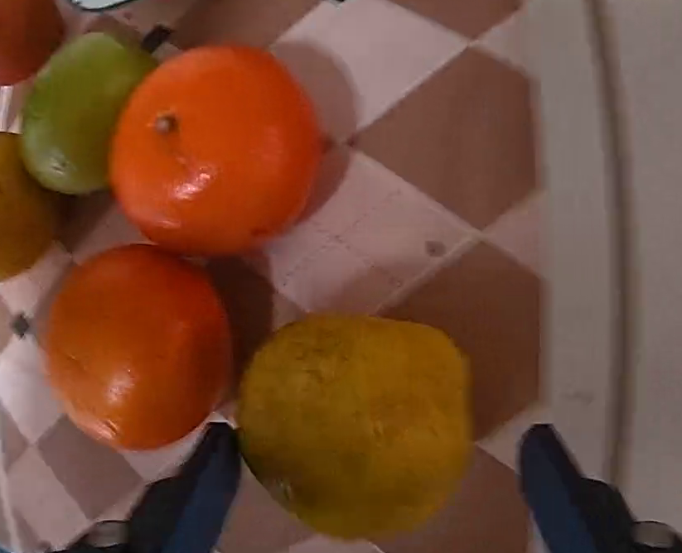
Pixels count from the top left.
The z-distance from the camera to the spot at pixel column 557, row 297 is 13.2 centimetres.
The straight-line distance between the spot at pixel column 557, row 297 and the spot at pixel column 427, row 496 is 6.6 centimetres.
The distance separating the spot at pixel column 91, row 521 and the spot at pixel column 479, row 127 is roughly 22.6 centimetres.
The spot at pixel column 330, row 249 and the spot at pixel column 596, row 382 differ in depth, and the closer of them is the spot at pixel column 596, row 382.
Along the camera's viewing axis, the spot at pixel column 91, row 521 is 19.5 centimetres out.
